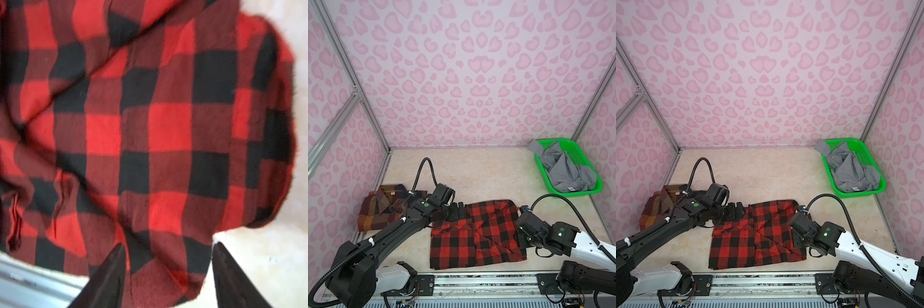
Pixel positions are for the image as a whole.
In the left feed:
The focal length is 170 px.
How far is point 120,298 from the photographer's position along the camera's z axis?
90mm

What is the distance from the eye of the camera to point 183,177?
157 millimetres

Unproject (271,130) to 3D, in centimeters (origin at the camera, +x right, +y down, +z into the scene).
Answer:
(10.1, -1.9, 14.0)

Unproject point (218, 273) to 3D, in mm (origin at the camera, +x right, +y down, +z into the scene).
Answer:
(30, 52, 78)

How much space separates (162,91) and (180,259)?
15.0 cm

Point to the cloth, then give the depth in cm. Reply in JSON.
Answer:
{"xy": [162, 266], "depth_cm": 16.5}

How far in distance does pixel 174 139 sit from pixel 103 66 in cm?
9.8

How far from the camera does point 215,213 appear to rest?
0.147 metres

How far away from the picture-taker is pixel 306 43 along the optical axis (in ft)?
0.462

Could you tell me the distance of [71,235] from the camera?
18.0cm

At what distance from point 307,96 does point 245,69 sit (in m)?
0.062

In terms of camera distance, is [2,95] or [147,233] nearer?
[147,233]

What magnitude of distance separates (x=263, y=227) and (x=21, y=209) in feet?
0.805

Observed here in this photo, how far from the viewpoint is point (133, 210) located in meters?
0.177

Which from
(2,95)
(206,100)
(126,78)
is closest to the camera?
(206,100)

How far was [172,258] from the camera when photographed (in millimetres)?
169

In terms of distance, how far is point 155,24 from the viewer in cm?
15.9

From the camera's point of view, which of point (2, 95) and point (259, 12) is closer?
point (259, 12)
